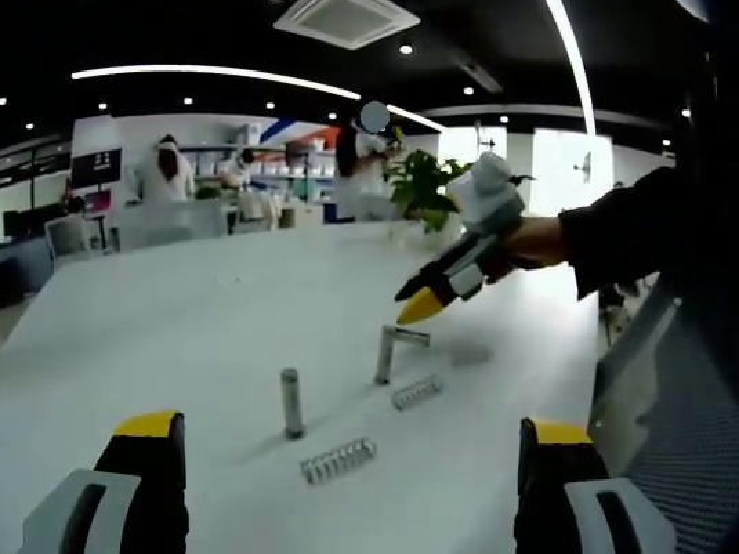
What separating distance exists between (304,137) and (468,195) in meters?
5.517

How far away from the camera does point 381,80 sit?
3803 millimetres

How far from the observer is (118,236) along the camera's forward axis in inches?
32.81

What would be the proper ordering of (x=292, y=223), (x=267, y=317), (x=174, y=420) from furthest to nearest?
(x=292, y=223), (x=267, y=317), (x=174, y=420)

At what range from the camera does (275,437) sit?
0.187 meters

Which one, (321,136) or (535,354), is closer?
(535,354)

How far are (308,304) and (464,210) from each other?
0.896 feet

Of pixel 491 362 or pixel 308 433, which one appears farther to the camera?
pixel 491 362

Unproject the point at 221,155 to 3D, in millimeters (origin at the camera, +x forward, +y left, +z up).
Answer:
(3873, 2304, 1929)

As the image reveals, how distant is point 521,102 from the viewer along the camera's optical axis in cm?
354.2

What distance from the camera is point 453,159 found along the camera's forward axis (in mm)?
883

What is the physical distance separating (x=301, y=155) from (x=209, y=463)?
5123 millimetres

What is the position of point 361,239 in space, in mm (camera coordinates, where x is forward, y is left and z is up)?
(1077, 31, 139)

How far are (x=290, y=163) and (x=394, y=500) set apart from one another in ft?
16.628

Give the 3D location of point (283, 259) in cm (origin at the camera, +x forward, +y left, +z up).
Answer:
(73.8, 22.4, 4.7)

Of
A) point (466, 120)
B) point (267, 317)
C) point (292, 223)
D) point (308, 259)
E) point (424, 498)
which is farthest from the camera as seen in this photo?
point (466, 120)

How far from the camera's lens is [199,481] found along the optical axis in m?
0.132

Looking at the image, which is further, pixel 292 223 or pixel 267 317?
pixel 292 223

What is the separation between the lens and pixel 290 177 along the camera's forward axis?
462.4 centimetres

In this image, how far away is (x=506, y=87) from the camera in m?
3.396

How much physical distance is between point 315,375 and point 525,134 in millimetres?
5072

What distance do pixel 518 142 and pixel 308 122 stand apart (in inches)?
147.94

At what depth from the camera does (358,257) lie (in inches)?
30.65
